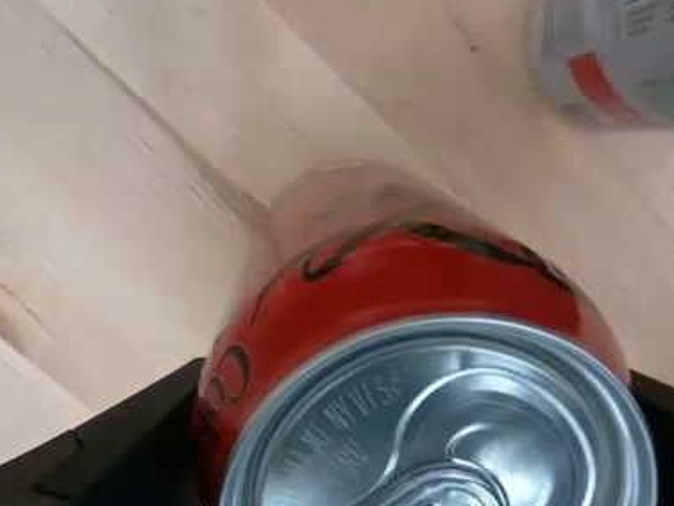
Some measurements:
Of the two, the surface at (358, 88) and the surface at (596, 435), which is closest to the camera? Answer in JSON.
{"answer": "surface at (596, 435)"}

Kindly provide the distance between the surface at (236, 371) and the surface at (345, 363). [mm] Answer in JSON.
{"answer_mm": 17}

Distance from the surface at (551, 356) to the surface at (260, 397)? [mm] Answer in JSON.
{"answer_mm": 35}

